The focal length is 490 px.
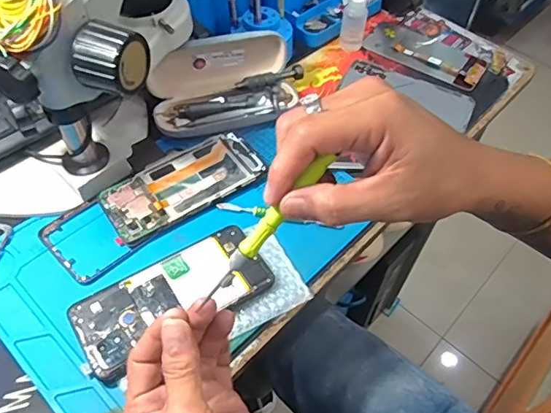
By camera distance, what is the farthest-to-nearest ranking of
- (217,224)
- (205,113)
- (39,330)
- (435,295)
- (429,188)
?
(435,295) → (205,113) → (217,224) → (39,330) → (429,188)

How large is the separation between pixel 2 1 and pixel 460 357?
113.3cm

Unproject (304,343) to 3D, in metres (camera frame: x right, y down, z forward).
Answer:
(0.035, 0.165, 0.587)

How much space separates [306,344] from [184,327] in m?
0.322

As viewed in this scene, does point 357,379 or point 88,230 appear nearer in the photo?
point 88,230

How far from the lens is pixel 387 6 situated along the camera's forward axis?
69.9cm

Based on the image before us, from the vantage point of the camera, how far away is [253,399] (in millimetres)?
946

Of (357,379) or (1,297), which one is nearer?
(1,297)

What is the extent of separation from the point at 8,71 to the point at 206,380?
261mm

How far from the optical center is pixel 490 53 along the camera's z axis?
0.655 m

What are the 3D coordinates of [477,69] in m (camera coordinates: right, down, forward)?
(0.259, -0.175, 0.622)

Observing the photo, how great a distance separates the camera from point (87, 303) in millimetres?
411

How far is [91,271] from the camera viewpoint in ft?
1.457

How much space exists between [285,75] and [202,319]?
36.3cm

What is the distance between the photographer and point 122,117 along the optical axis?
0.532 meters

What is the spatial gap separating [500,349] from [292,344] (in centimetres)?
82.2

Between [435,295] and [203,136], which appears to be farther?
[435,295]

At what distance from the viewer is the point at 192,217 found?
472mm

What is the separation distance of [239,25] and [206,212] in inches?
10.10

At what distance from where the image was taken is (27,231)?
18.14 inches

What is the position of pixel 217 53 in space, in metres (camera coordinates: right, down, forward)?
(-0.065, -0.172, 0.555)

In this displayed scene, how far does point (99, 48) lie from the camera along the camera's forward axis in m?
0.371

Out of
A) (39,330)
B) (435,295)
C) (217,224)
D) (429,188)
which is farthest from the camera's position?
(435,295)
